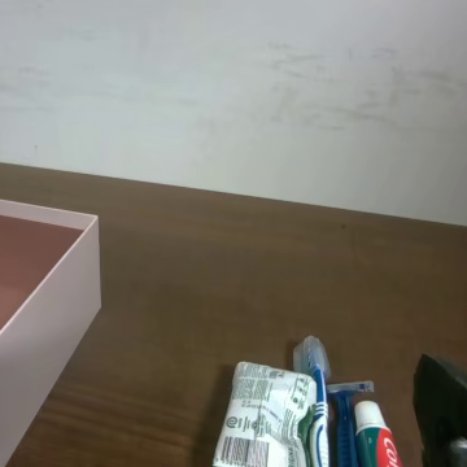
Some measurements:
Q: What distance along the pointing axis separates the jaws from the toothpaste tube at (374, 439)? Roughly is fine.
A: 11 cm
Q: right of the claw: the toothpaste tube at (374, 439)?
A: yes
